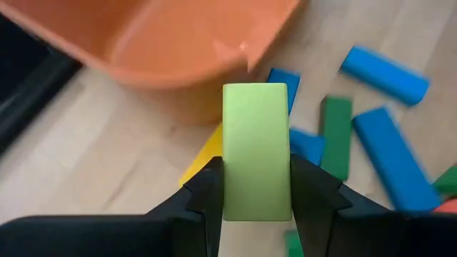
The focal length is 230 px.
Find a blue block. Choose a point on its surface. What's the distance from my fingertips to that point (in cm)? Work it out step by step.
Where the fingertips would meet: pixel (251, 171), depth ≈ 11.0 cm
Blue block: pixel (413, 195), depth ≈ 18.2 cm
Ahead = object depth - fingertip depth = 18.2 - 11.0 = 7.2 cm
Right of the fingertips ≈ 13.5 cm
Down from the fingertips ≈ 3.2 cm
Distance = √(ahead² + right² + down²) = √(7.2² + 13.5² + 3.2²) = 15.6 cm
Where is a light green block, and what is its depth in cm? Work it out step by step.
Pixel: (255, 154)
Opposite edges: (255, 83), (257, 220)
Span in pixels = √((257 - 255)² + (220 - 83)²) = 137 px
True span ≈ 5.9 cm
Distance from the camera = focal length × true span / span in pixels = 230 × 5.9 / 137 = 9.9 cm
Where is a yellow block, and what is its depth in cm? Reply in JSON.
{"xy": [211, 150], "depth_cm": 20.3}
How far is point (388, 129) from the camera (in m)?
0.200
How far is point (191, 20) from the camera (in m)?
0.257
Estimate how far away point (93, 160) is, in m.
0.217
